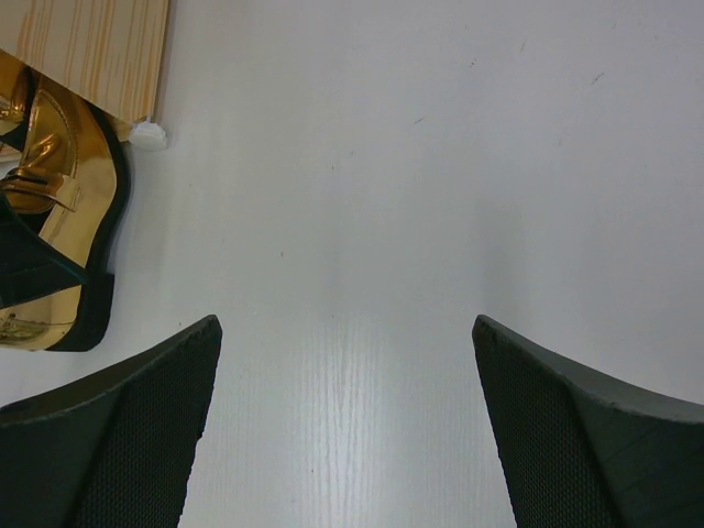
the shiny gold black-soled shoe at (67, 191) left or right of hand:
Left.
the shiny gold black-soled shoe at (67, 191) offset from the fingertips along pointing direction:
0.227 meters.
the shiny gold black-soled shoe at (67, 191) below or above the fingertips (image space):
Above.
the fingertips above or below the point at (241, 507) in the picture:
Above.
